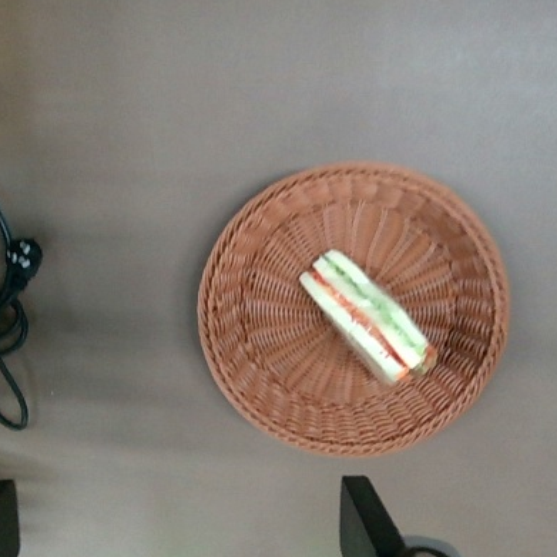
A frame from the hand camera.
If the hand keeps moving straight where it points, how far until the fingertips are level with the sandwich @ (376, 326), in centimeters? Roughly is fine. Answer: about 32cm
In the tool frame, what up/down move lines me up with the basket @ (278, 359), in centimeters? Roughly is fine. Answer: down by 8cm
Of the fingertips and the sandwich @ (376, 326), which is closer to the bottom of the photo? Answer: the fingertips
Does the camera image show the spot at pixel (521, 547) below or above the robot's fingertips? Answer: below
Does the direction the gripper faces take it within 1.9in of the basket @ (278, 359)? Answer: no
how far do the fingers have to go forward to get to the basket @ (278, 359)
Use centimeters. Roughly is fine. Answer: about 42cm
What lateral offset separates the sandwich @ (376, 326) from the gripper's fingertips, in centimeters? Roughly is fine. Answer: right by 13cm
